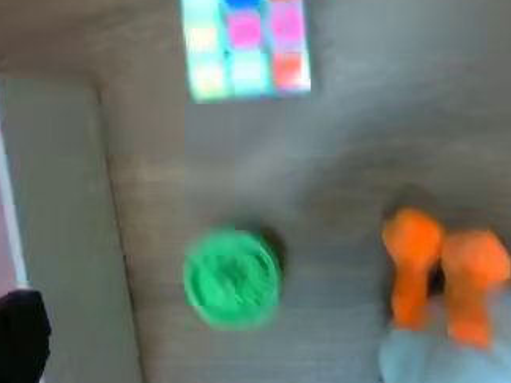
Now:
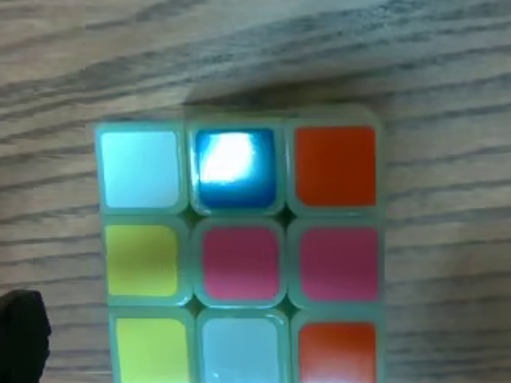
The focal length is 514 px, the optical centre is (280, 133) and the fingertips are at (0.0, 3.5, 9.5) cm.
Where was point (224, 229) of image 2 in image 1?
[237, 16]
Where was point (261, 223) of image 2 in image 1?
[252, 12]
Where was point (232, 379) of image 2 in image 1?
[245, 85]
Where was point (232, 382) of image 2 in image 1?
[245, 86]
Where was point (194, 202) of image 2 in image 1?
[224, 7]
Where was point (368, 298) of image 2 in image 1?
[298, 43]
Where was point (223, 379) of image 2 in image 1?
[241, 86]
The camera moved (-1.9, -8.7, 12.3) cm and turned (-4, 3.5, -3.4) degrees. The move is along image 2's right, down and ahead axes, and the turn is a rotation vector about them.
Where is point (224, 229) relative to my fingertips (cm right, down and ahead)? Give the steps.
In image 1: (237, 16)
Lens distortion: small
Without the rotation = (237, 16) rotated by (4, -3.5, 3.4) degrees = (212, -27)
Disparity in y = -27 - 229 = -256 px
Pixels from centre = -27 - 133 = -160 px
Depth = (focal length * move down - pixels from centre * move ahead) / disparity = (514 * (-8.7) - (-160) * 12.3) / (-256) = (-4471.8 - (-1968)) / (-256) = -2503.8 / (-256) = 9.8 cm
Right of the camera = (x - centre x) * depth / focal length = (224 - 280) * 9.8 / 514 = -1.1 cm
Down from the camera = (y - centre y) * depth / focal length = (229 - 133) * 9.8 / 514 = 1.8 cm
Offset = (right, down, depth) - fingertips = (-1.1, 1.8, 9.8) - (0.0, 3.5, 9.5) = (-1.1, -1.7, 0.3) cm
Would the fingertips close on that exact spot? maybe
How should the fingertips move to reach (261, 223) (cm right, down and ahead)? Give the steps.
In image 1: (252, 12)
Lens distortion: small
Without the rotation = (252, 12) rotated by (4, -3.5, 3.4) degrees = (228, -30)
Disparity in y = -30 - 223 = -253 px
Pixels from centre = -30 - 133 = -163 px
Depth = (focal length * move down - pixels from centre * move ahead) / disparity = (514 * (-8.7) - (-163) * 12.3) / (-253) = (-4471.8 - (-2004.9)) / (-253) = -2466.9 / (-253) = 9.8 cm
Right of the camera = (x - centre x) * depth / focal length = (261 - 280) * 9.8 / 514 = -0.4 cm
Down from the camera = (y - centre y) * depth / focal length = (223 - 133) * 9.8 / 514 = 1.7 cm
Offset = (right, down, depth) - fingertips = (-0.4, 1.7, 9.8) - (0.0, 3.5, 9.5) = (-0.4, -1.8, 0.3) cm
Would the fingertips close on that exact spot? maybe
